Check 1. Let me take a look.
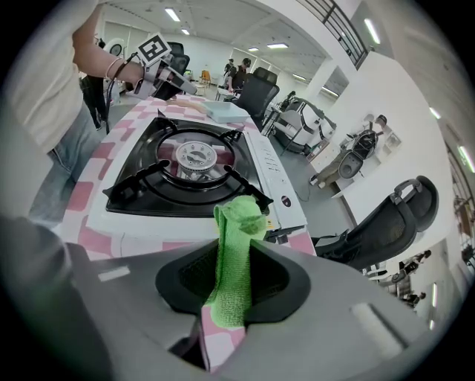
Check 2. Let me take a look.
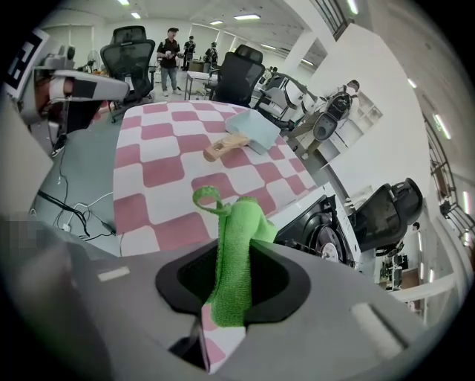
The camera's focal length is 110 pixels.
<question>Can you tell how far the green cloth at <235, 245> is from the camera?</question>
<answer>9.0 cm, roughly.</answer>
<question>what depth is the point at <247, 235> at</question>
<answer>I'd estimate 9.6 cm.</answer>
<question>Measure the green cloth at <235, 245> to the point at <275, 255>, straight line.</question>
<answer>They're about 3.5 cm apart.</answer>
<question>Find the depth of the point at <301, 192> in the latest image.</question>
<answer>33.9 cm from the camera.</answer>
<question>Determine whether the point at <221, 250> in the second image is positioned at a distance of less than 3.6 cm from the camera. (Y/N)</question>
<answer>N</answer>
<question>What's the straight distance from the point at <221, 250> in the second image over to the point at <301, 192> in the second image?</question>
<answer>approx 34.0 cm</answer>
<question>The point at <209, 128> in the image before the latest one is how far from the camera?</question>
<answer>About 22.9 cm.</answer>
